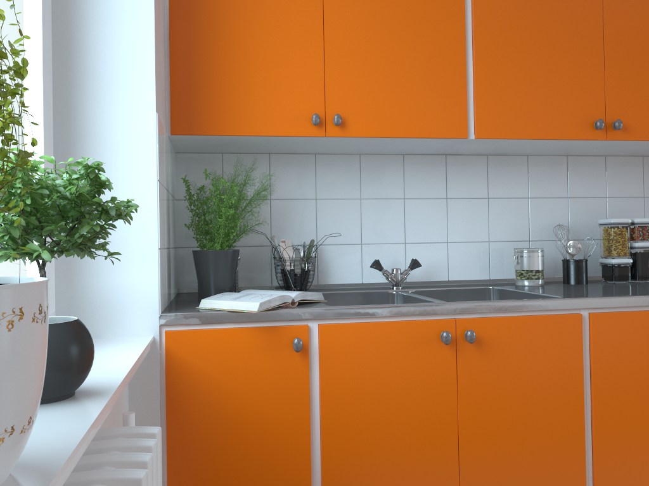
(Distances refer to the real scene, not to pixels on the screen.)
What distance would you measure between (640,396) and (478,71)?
47.3 inches

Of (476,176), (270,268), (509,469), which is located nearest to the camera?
(509,469)

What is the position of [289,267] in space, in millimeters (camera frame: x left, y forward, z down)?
(68, 2074, 116)

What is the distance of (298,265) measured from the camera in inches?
86.1

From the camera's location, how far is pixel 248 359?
1.56 metres

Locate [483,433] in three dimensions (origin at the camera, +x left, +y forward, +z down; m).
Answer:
(-0.52, 1.67, 0.58)

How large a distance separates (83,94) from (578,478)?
1826mm

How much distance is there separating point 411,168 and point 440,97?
0.42 meters

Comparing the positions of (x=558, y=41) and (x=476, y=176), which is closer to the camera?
(x=558, y=41)

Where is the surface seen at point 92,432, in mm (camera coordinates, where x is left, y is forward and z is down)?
(312, 814, 284)

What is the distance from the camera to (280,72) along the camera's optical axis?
1902mm

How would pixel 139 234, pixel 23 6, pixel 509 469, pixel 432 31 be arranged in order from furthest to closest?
pixel 432 31, pixel 509 469, pixel 139 234, pixel 23 6

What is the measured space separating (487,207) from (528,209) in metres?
0.19

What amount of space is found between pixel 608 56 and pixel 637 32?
0.16 metres

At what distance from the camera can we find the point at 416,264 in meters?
2.21

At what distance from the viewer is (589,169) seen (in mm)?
2478

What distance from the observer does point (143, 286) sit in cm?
152

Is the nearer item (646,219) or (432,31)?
(432,31)

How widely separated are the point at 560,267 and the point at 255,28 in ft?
5.34

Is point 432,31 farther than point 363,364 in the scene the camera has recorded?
Yes

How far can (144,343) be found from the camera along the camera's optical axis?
1.40 metres

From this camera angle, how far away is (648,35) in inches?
83.8

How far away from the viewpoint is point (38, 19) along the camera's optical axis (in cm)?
133
